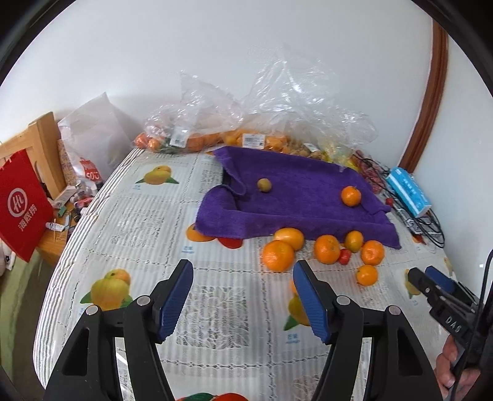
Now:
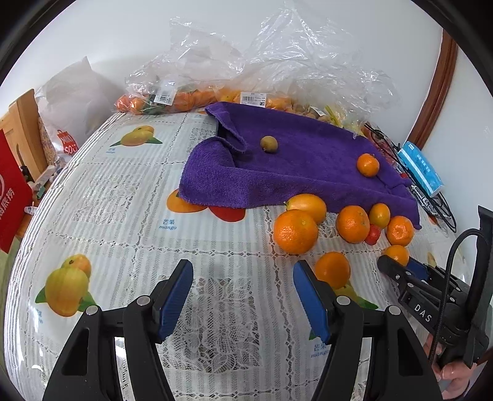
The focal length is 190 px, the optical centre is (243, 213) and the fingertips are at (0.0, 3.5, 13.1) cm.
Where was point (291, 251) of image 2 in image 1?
[274, 269]
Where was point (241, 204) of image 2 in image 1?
[240, 235]
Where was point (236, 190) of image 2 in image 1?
[236, 226]
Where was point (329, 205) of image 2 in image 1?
[306, 235]
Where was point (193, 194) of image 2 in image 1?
[205, 228]
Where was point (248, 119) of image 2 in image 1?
[248, 161]
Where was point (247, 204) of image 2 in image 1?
[245, 235]
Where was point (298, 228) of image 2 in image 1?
[277, 253]
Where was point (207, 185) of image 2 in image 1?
[215, 223]
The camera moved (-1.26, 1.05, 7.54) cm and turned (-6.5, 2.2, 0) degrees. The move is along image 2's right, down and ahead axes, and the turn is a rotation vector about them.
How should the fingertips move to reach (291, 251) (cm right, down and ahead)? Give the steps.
Same point in image 1: (274, 269)
Lens distortion: small
With the camera's turn undone = (274, 269) rotated by (6.5, -2.2, 0) degrees = (266, 246)
Parallax in x = 266 - 291 = -25 px
Pixels from centre = 266 - 243 = 23 px
Depth = (focal length * move right - pixels from centre * move ahead) / parallax = (190 * (-1.26) - 23 * 7.54) / (-25) = (-239.4 - 173.42) / (-25) = -412.82 / (-25) = 16.5 cm
Right of the camera ≈ 4.4 cm
Down from the camera ≈ 3.4 cm
Offset = (right, down, depth) - fingertips = (4.4, 3.4, 16.5) - (0.0, 3.5, 13.1) = (4.4, -0.1, 3.4) cm
Would closing now pinch that exact spot? no
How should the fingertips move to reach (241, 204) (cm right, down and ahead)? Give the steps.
Same point in image 1: (240, 235)
Lens distortion: small
With the camera's turn undone = (240, 235) rotated by (6.5, -2.2, 0) degrees = (233, 213)
Parallax in y = 213 - 204 = 9 px, too small to triangulate
Depth ≈ 18.8 cm
Right of the camera = (x - centre x) * depth / focal length = (241 - 243) * 18.8 / 190 = -0.2 cm
Down from the camera = (y - centre y) * depth / focal length = (204 - 213) * 18.8 / 190 = -0.9 cm
Offset = (right, down, depth) - fingertips = (-0.2, -0.9, 18.8) - (0.0, 3.5, 13.1) = (-0.2, -4.4, 5.7) cm
Would closing now pinch that exact spot? no
